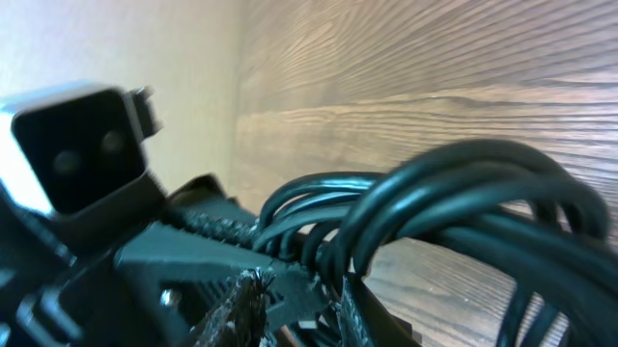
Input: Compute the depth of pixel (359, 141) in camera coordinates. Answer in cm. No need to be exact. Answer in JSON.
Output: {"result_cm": 37}
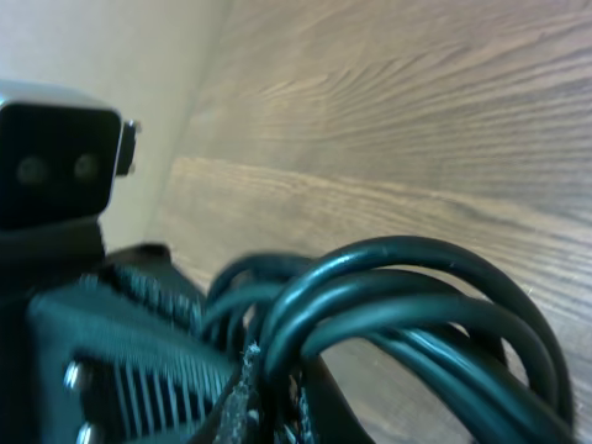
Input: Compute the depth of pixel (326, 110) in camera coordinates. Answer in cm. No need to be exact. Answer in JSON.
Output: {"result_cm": 45}
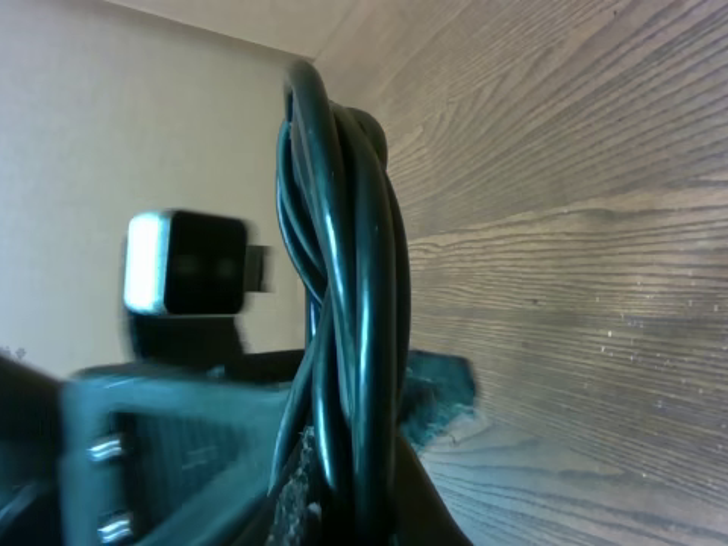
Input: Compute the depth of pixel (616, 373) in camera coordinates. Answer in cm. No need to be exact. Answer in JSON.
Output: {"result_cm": 29}
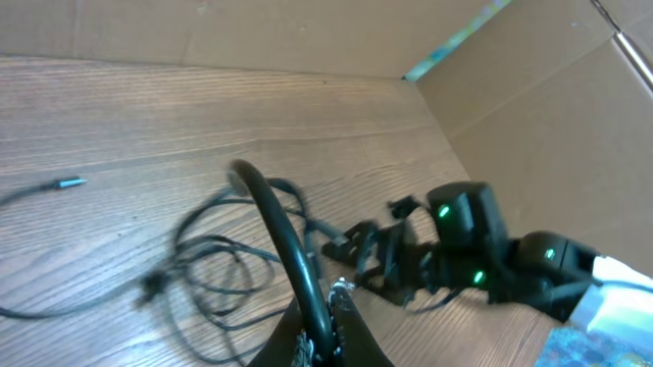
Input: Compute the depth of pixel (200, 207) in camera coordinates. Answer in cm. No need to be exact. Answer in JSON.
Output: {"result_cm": 46}
